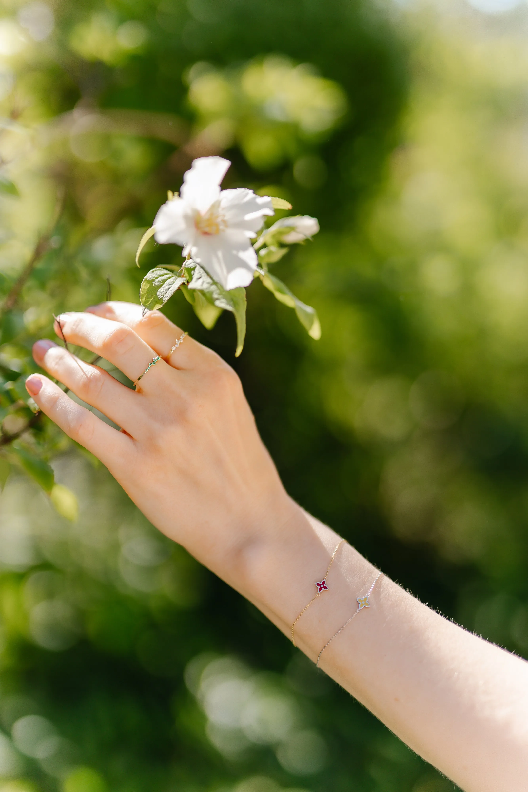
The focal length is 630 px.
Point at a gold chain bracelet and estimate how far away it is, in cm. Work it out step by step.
Position in the image: (320, 589)
Edge pixels: (291, 642), (343, 539)
Size in pixels = sqrt((343 - 291)^2 + (642 - 539)^2) = 115 px
Real size: about 5.4 cm
Distance from the camera = focal length * real size / size in pixels = 630 * 5.4 / 115 = 29.6 cm
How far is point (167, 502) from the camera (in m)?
0.29
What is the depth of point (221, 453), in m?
0.30
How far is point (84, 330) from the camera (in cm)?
28.3
